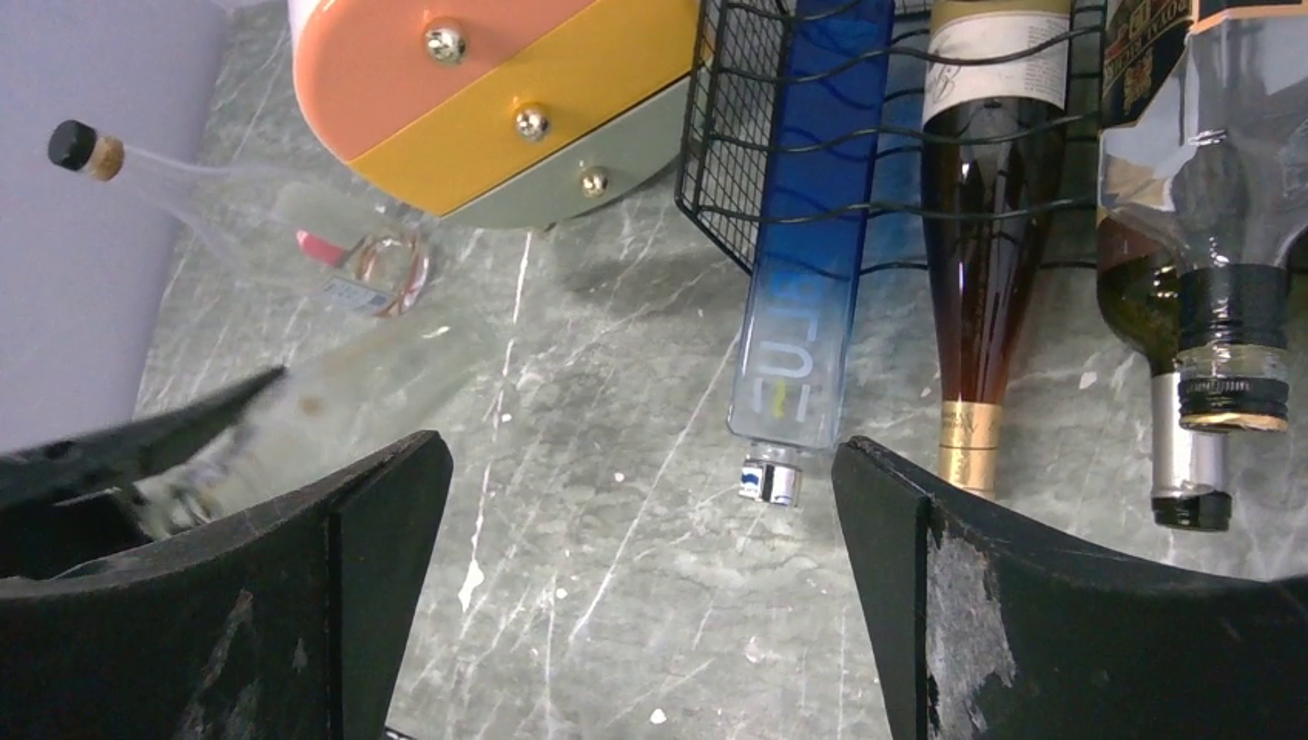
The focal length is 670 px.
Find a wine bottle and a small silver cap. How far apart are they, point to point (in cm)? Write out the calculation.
Wine bottle: pixel (992, 153), depth ≈ 34.7 cm
Small silver cap: pixel (770, 481), depth ≈ 36.9 cm
Gap across the image ≈ 20.8 cm
Depth gap = 36.9 - 34.7 = 2.2 cm
Total distance = √(gap across the image² + depth gap²) = √(20.8² + 2.2²) = 20.9 cm
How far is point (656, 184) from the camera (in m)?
0.514
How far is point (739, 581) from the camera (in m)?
0.433
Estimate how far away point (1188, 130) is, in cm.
23.1
